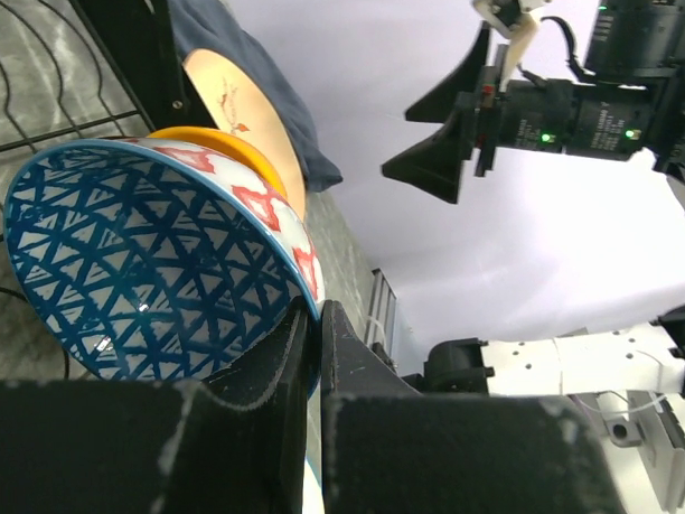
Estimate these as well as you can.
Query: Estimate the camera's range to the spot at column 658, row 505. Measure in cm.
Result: 96.2
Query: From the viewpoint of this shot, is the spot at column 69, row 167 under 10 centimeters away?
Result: no
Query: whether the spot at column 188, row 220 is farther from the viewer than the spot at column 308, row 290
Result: yes
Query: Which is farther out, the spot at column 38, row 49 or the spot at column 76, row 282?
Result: spot at column 38, row 49
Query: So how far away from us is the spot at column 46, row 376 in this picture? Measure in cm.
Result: 21.6
